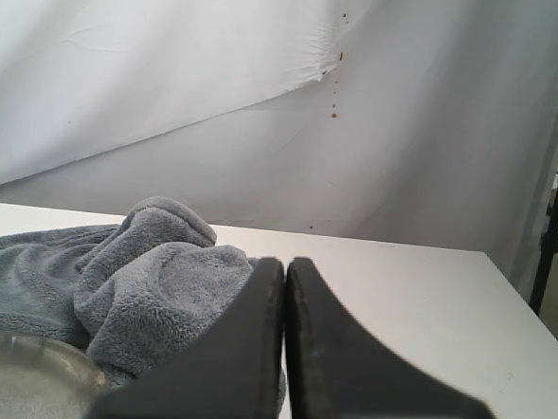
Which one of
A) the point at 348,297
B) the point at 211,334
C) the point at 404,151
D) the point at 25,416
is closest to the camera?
the point at 211,334

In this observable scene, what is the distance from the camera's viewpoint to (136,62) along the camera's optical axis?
88.5 centimetres

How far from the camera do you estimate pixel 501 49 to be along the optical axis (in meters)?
0.901

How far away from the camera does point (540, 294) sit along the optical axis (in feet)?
3.352

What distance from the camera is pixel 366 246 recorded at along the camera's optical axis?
27.40 inches

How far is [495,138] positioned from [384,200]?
0.837ft

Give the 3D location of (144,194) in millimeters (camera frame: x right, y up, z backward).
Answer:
(-282, 31, -979)

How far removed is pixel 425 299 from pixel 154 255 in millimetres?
340

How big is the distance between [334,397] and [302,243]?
2.051 feet

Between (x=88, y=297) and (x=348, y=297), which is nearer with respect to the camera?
(x=88, y=297)

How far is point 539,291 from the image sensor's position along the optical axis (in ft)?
3.351

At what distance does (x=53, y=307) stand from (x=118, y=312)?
0.110 m

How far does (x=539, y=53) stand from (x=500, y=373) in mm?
698

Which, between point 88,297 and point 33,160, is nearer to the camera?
point 88,297

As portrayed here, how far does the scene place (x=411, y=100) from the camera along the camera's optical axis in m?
0.932

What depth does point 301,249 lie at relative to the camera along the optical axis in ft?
2.173

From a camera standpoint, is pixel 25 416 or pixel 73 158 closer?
pixel 25 416

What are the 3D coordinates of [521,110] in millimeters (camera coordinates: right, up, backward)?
(488, 200, -940)

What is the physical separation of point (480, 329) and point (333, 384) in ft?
1.743

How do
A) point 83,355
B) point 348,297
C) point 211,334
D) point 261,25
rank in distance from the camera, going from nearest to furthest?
point 211,334, point 83,355, point 348,297, point 261,25

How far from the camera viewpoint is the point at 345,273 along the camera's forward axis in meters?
0.613

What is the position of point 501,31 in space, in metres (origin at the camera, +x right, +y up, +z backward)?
(0.428, 0.342, -0.889)

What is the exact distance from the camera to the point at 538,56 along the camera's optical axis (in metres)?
0.905
